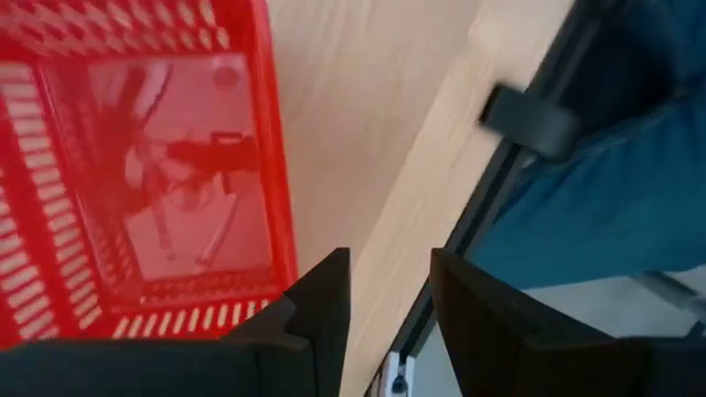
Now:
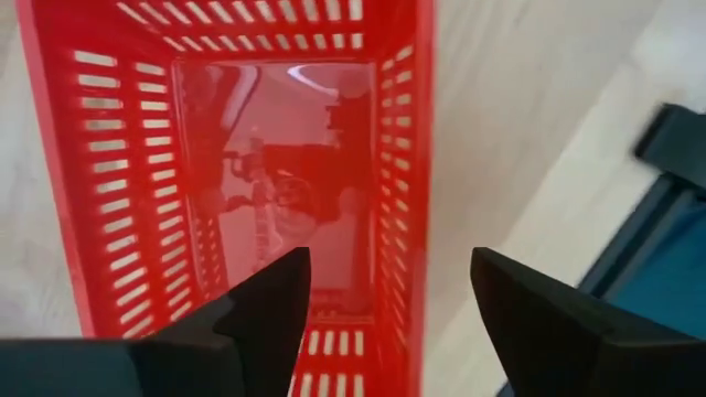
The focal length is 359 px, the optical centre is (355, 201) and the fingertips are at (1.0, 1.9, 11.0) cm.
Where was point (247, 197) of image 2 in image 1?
[144, 191]
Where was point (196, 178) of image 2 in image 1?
[86, 176]
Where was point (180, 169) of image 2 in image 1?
[64, 168]
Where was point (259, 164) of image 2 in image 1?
[150, 158]
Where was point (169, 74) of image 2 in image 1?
[37, 77]
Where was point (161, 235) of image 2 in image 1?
[52, 235]
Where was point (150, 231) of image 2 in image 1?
[38, 232]
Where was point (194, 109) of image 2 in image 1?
[75, 108]
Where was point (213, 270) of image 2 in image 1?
[122, 263]
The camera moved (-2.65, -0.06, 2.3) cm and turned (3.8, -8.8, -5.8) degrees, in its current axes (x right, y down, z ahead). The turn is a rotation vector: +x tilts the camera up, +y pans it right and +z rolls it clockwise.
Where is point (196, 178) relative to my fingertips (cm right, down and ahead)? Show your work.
In image 1: (86, 176)
Lens distortion: small, but the parallax is too slight for a reliable depth
Depth by eye ≈ 14.8 cm
Right of the camera = (x - centre x) · depth / focal length = (196 - 355) · 14.8 / 359 = -6.6 cm
Down from the camera = (y - centre y) · depth / focal length = (178 - 201) · 14.8 / 359 = -0.9 cm
Offset = (right, down, depth) - fingertips = (-6.6, -0.9, 14.8) - (1.0, 1.9, 11.0) = (-7.6, -2.8, 3.8) cm
If I closed now, would that point be between the fingertips? no
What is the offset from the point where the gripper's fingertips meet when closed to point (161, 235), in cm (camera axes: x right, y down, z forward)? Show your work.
In image 1: (52, 235)
Lens distortion: small, but the parallax is too slight for a reliable depth
Depth by eye ≈ 13.3 cm
Right of the camera = (x - centre x) · depth / focal length = (161 - 355) · 13.3 / 359 = -7.2 cm
Down from the camera = (y - centre y) · depth / focal length = (235 - 201) · 13.3 / 359 = 1.3 cm
Offset = (right, down, depth) - fingertips = (-7.2, 1.3, 13.3) - (1.0, 1.9, 11.0) = (-8.2, -0.6, 2.3) cm
If I closed now, would that point be between the fingertips? no
